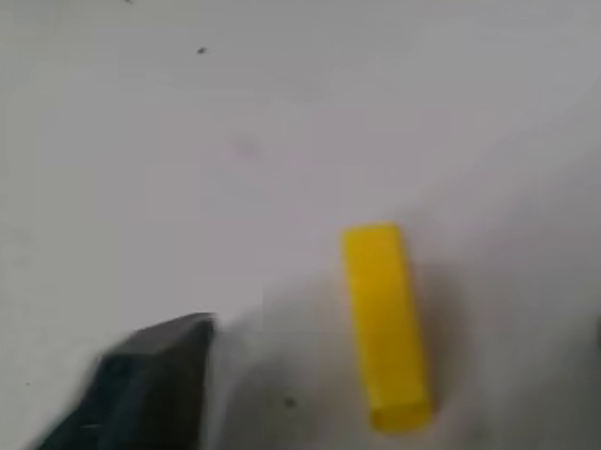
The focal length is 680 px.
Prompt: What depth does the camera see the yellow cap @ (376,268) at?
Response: 10.9 cm

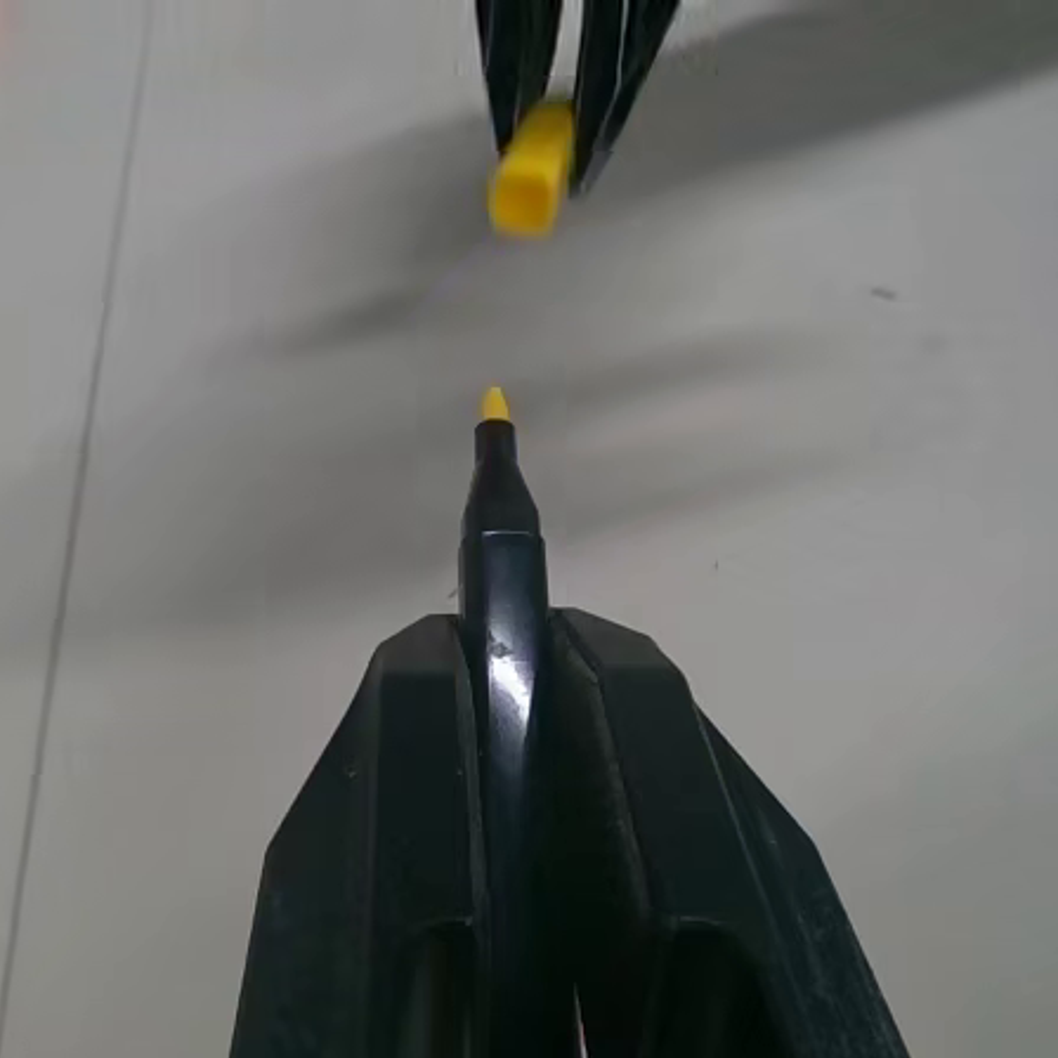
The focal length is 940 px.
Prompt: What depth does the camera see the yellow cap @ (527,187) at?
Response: 14.5 cm

